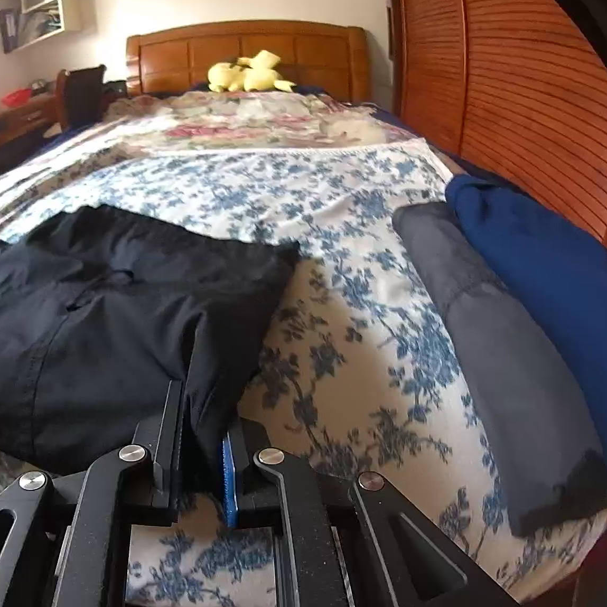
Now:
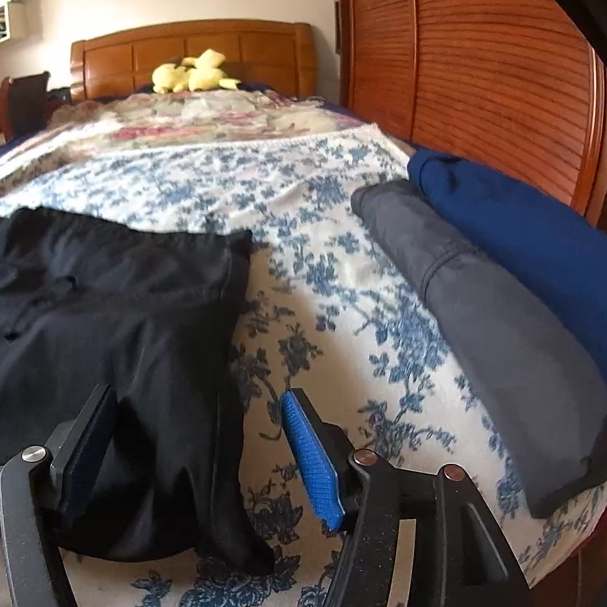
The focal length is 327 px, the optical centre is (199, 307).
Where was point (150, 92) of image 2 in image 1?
[206, 90]
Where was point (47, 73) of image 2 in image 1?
[103, 67]
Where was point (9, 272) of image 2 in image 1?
[73, 264]
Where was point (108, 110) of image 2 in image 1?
[164, 106]
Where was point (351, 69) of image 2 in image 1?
[403, 78]
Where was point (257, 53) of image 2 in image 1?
[312, 56]
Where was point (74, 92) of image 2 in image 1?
[130, 85]
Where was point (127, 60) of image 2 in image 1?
[182, 56]
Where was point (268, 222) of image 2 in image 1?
[313, 233]
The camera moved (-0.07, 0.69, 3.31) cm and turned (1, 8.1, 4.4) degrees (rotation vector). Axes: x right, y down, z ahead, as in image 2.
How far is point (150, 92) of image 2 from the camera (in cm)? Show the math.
Match in image 1: (206, 90)
Lens distortion: too large to triangulate
Estimated depth: about 143.7 cm
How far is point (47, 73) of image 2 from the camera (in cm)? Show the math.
Match in image 1: (103, 67)
Lens distortion: too large to triangulate
Estimated depth: about 126.4 cm
